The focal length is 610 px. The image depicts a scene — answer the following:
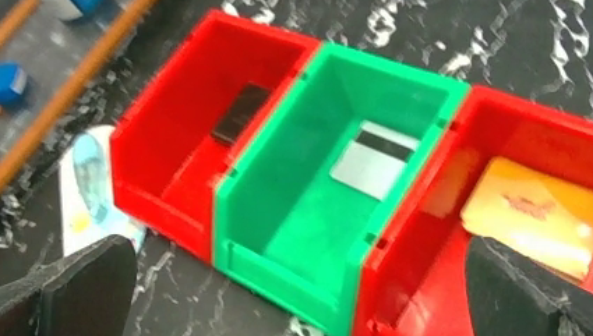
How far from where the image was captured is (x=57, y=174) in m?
0.59

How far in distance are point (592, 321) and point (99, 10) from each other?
693mm

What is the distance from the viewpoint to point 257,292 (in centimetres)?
41.8

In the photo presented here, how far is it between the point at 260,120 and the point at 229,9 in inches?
9.70

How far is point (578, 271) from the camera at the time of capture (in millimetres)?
364

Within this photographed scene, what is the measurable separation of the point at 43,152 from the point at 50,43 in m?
0.16

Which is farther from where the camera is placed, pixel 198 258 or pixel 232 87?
pixel 232 87

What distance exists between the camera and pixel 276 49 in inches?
18.92

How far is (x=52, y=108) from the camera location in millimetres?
614

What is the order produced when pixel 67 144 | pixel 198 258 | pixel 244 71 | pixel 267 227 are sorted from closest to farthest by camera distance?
pixel 267 227, pixel 198 258, pixel 244 71, pixel 67 144

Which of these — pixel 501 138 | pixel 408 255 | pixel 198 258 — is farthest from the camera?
pixel 198 258

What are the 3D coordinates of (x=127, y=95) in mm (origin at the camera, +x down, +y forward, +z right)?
(-73, 621, -169)

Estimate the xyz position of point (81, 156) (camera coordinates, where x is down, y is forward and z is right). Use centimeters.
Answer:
(-1.0, 57.1, -19.8)

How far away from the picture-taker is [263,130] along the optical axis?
1.399ft

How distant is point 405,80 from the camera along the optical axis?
0.41 metres

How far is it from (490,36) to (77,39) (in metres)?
0.45

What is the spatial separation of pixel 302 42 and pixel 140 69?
24.3 cm

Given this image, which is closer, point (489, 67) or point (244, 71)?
point (489, 67)

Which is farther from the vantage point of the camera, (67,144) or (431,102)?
(67,144)

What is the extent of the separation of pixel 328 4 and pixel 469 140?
25.6 cm

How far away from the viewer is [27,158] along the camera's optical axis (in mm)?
597

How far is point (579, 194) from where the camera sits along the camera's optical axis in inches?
15.27

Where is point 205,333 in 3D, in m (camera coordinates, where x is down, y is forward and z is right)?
(0.123, 0.450, -0.067)
